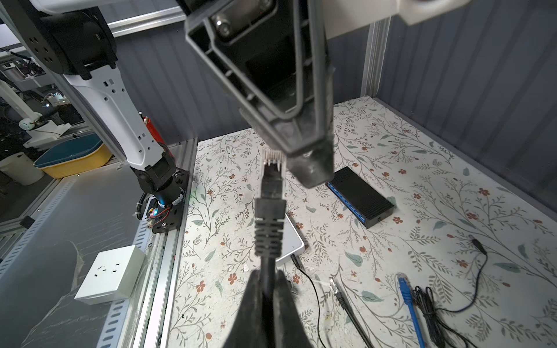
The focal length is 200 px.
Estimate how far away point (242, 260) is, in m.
0.402
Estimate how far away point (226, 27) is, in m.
0.092
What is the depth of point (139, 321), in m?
0.355
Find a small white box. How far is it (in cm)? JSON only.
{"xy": [111, 278], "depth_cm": 37.7}
